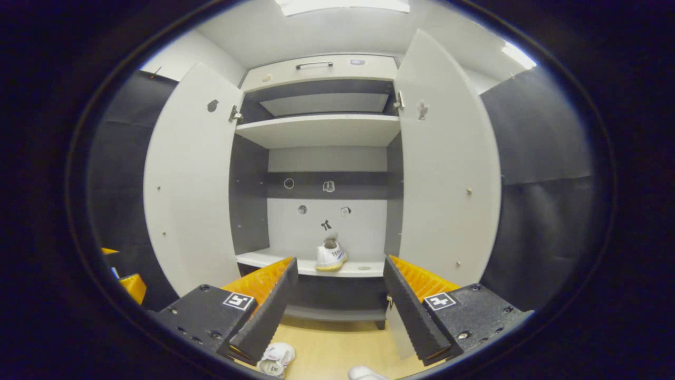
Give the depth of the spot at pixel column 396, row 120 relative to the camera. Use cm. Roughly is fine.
39 cm.

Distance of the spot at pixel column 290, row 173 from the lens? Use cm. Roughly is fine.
67 cm.

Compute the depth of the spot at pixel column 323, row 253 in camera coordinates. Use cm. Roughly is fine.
40 cm.

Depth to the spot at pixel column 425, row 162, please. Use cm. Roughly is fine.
27 cm.

